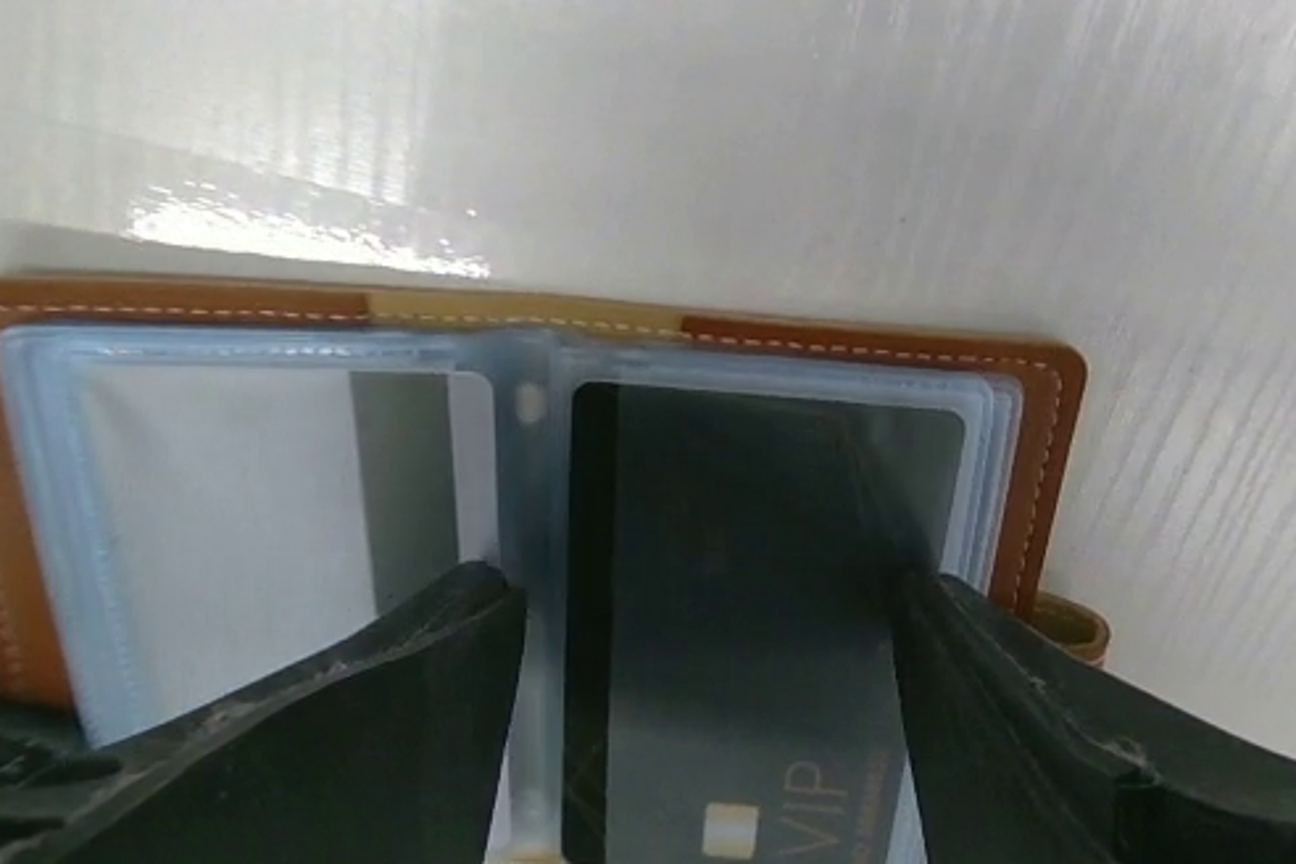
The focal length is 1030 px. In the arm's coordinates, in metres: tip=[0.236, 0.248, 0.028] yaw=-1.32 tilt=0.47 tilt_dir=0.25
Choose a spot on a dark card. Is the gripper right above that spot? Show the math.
Dark card: pixel (730, 709)
Where the gripper would land: (706, 583)
Offset right in the picture ≈ 0.004 m
Offset up in the picture ≈ -0.023 m
Picture right, in the arm's axes = (cos(yaw), sin(yaw)) = (cos(-1.32), sin(-1.32)) = (0.248, -0.969)
Picture up, in the arm's axes = (-sin(yaw), cos(yaw)) = (0.969, 0.248)
Move = offset right * picture right + offset up * picture up = 0.004 * (0.248, -0.969) + (-0.023) * (0.969, 0.248) = (-0.021, -0.010) m
New position = tip + move = (0.236, 0.248) + (-0.021, -0.010) = (0.215, 0.238) m
Distance to move = sqrt((-0.021)^2 + (-0.010)^2) = 0.023 m
Lined up (within 0.02 m)? 0.023 >= 0.02, so no
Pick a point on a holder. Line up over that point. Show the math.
Holder: pixel (1047, 472)
Where the gripper would land: (706, 583)
Offset right in the picture ≈ 0.052 m
Offset up in the picture ≈ 0.016 m
Picture right, in the arm's axes = (cos(yaw), sin(yaw)) = (cos(-1.32), sin(-1.32)) = (0.248, -0.969)
Picture up, in the arm's axes = (-sin(yaw), cos(yaw)) = (0.969, 0.248)
Move = offset right * picture right + offset up * picture up = 0.052 * (0.248, -0.969) + 0.016 * (0.969, 0.248) = (0.028, -0.046) m
New position = tip + move = (0.236, 0.248) + (0.028, -0.046) = (0.264, 0.202) m
Distance to move = sqrt(0.028^2 + (-0.046)^2) = 0.054 m
Lined up to begin with (within 0.02 m)? 0.054 >= 0.02, so no
